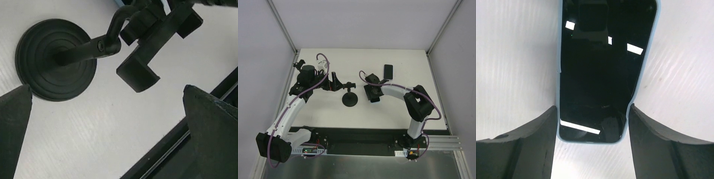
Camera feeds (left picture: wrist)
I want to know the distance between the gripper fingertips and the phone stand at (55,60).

209 millimetres

